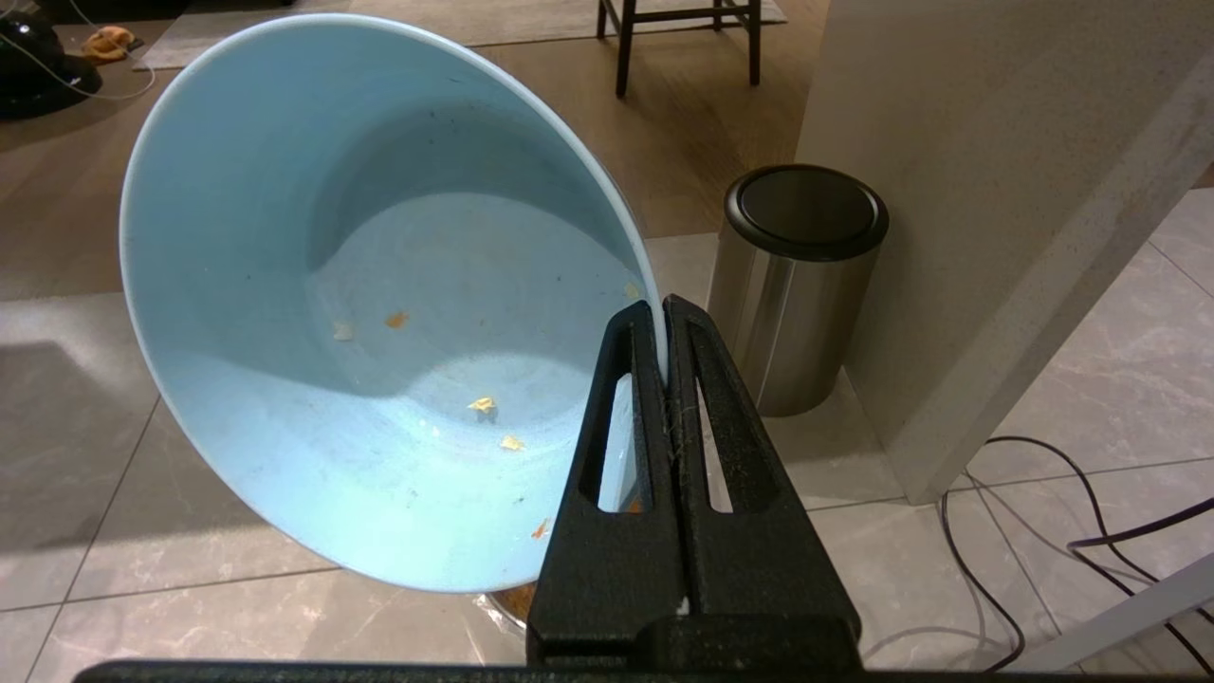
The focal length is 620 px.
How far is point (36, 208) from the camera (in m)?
1.345
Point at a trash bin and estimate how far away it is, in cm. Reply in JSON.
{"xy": [807, 216], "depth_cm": 76.6}
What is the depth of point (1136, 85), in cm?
45.6
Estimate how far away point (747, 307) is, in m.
0.811
